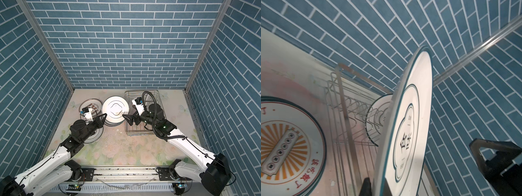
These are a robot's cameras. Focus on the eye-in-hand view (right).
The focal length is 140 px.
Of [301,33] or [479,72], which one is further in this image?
[479,72]

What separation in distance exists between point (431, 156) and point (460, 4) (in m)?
0.668

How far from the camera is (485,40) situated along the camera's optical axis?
0.799 meters

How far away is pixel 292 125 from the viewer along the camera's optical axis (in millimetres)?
278

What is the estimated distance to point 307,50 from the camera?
49.4 cm

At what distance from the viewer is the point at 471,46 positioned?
2.624 ft

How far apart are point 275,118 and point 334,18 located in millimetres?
345

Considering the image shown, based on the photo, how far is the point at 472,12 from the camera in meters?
0.639

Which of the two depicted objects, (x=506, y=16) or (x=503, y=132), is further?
(x=506, y=16)

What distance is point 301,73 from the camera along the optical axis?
1.300ft

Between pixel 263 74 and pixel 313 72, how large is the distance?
148 millimetres

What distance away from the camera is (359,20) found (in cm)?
48.9

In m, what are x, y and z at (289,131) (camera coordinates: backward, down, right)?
(-0.267, 0.065, -0.212)

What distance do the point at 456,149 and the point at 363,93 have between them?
52.9cm

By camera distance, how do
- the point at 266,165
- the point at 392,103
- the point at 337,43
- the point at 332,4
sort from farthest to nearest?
1. the point at 337,43
2. the point at 332,4
3. the point at 266,165
4. the point at 392,103

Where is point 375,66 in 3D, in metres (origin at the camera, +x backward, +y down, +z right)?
(-0.669, -0.136, -0.082)

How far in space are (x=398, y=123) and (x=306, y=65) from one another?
1.440 feet

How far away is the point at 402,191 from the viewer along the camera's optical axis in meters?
0.151

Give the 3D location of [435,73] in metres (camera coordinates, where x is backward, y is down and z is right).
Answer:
(-0.876, -0.129, 0.250)

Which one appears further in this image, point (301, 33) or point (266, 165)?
point (301, 33)

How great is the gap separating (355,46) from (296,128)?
0.375m

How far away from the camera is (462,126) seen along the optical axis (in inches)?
29.96

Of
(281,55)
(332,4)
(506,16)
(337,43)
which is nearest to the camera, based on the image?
(281,55)
